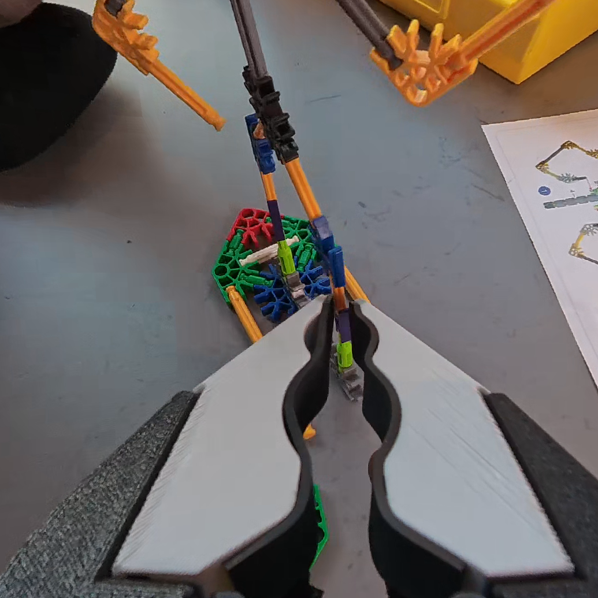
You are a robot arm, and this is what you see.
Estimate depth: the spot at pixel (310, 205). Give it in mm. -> Approx. 132 mm.
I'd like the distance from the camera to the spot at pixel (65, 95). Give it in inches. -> Approx. 12.1 in.
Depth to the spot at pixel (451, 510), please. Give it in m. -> Approx. 0.066 m.
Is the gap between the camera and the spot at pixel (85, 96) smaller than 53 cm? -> Yes.
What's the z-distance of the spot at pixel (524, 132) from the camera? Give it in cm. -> Approx. 29.1 cm.
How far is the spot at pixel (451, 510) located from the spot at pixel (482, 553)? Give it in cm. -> Approx. 0.8 cm.
